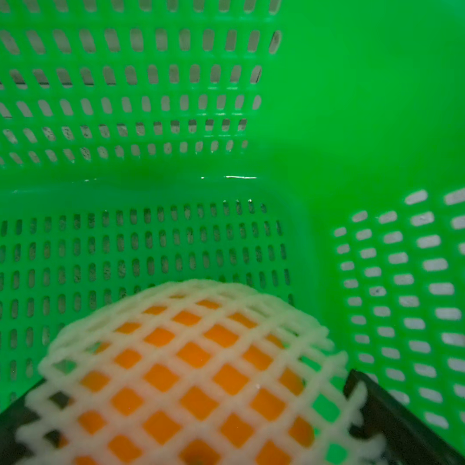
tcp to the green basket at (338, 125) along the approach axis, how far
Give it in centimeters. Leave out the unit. 5
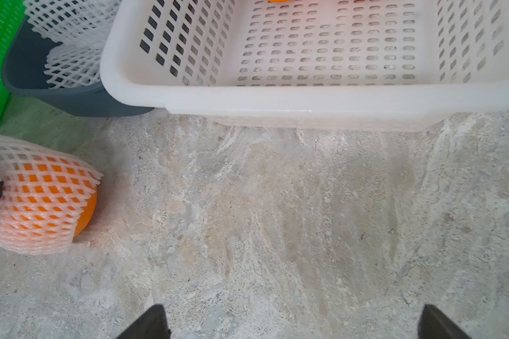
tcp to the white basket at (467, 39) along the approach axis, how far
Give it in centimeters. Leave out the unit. 15
